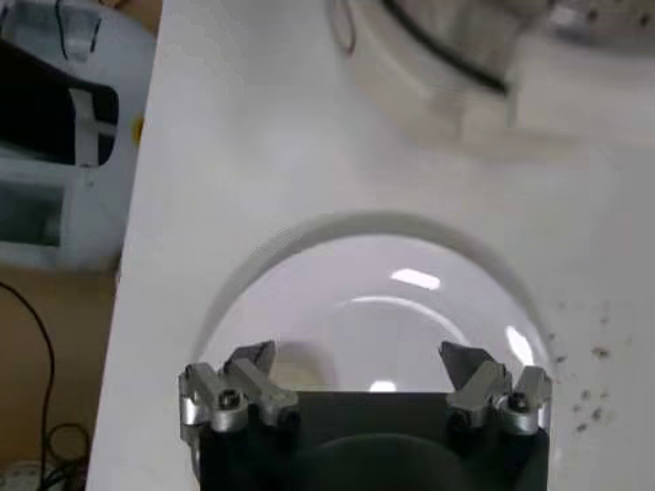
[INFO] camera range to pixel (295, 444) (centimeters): 14.2
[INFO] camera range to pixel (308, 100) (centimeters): 41.2
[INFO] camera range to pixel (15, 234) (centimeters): 90.1
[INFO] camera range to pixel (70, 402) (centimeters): 106.1
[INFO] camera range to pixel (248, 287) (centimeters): 36.8
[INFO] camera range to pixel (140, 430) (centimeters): 37.7
